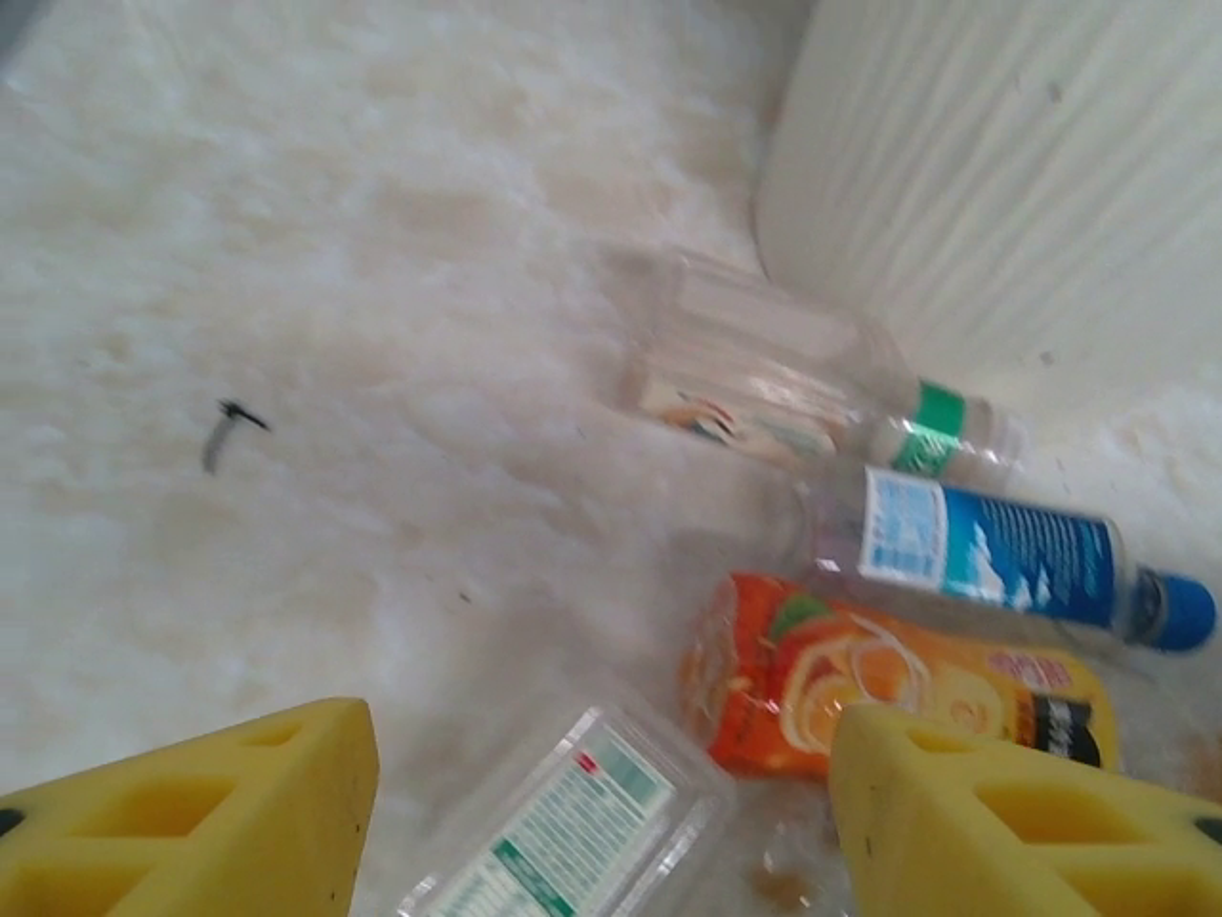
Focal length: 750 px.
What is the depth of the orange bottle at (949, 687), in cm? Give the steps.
Real span ≈ 13.6 cm
Edge pixels: (678, 671), (1107, 697)
Apparent span = √((1107 - 678)² + (697 - 671)²) = 430 px
Distance = focal length · real span / apparent span = 750 · 13.6 / 430 = 23.7 cm
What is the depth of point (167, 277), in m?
0.323
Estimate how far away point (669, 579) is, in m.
0.295
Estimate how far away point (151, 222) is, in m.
0.334
